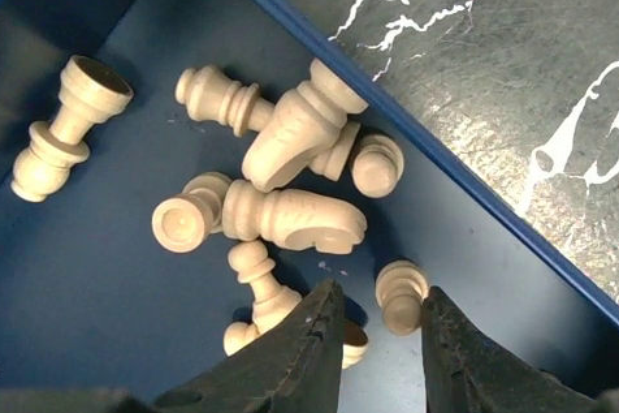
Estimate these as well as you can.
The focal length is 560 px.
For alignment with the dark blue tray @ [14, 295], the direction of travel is left.
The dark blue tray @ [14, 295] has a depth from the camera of 17.3 centimeters.
